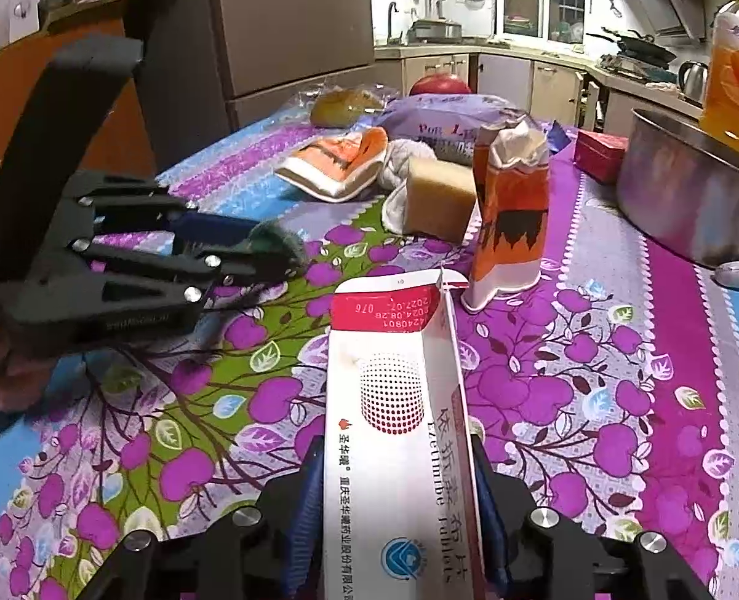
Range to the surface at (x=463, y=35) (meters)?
2.517
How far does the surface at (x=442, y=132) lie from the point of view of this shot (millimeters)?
305
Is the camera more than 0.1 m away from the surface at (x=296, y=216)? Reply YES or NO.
YES
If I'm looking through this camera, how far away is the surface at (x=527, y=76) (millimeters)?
2219
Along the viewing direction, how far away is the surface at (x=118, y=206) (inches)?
6.1
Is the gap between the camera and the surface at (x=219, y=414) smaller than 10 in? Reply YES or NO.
YES
